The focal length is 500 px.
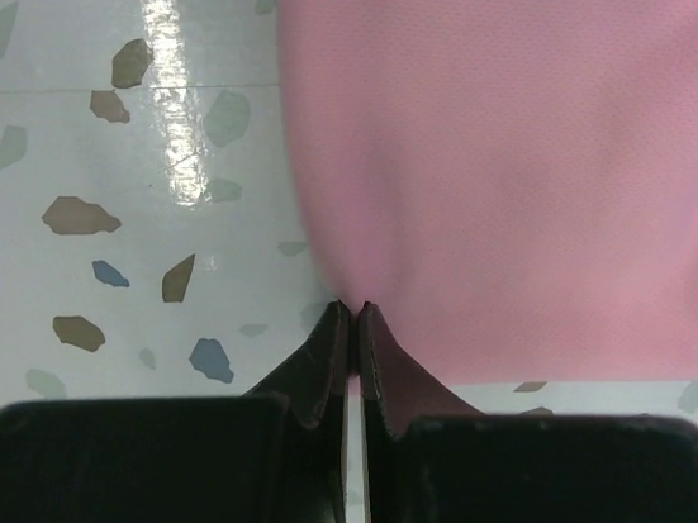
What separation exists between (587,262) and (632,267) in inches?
0.58

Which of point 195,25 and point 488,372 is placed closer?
point 195,25

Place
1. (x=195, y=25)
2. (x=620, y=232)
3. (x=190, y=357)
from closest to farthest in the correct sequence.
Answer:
(x=195, y=25), (x=620, y=232), (x=190, y=357)

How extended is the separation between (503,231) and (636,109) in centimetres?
4.6

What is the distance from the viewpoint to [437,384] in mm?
87

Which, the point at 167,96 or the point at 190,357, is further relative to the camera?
the point at 190,357

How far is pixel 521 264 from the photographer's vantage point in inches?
5.79

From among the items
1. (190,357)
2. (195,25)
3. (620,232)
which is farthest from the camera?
(190,357)

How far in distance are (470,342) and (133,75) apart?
0.123 m

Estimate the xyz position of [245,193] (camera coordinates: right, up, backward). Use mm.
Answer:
(-29, 19, -141)

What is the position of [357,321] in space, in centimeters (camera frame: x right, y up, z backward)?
(0.2, -1.6, -13.3)

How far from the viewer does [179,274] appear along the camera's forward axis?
5.94 inches

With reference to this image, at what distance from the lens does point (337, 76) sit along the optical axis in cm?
12.5

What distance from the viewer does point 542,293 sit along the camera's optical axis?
0.497 feet

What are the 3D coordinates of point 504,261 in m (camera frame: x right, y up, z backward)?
(0.046, 0.000, -0.146)

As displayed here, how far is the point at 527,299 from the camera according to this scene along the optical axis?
15.2cm

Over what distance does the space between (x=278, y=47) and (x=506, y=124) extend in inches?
2.45

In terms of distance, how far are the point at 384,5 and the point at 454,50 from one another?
0.020 metres

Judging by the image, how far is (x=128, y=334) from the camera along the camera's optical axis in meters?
0.159

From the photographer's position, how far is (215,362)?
16.5cm

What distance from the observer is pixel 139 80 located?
0.127 metres

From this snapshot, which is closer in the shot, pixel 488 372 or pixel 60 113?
pixel 60 113
